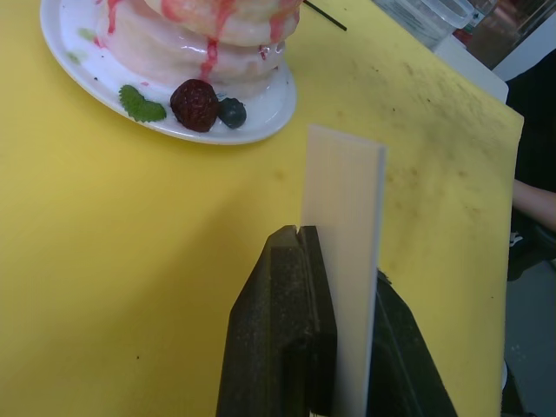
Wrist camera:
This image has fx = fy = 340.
is the spot at (427, 277) nearer to camera compared to the spot at (339, 234)
Return JSON. -> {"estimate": false}
Can you tell me whether the spot at (148, 380) or the spot at (171, 85) is closer to the camera? Return JSON. -> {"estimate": "spot at (148, 380)"}
From this vantage point, how far off is the spot at (323, 295) (cm)? Return JSON. -> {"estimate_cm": 6.4}
how far is the spot at (427, 277) from the spot at (213, 251) in real life
(in cm) Return JSON. -> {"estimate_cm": 10.8}
How far into the scene is the spot at (128, 310), counting from the camera (cm)? Return JSON. -> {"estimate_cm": 9.6}
Estimate how far the spot at (323, 295) lies from the spot at (171, 85) in the physical scene. (in cm) Return JSON. -> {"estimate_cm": 10.0}
What's the camera's distance to the spot at (213, 251) (cm)? Return JSON. -> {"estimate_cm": 11.4}
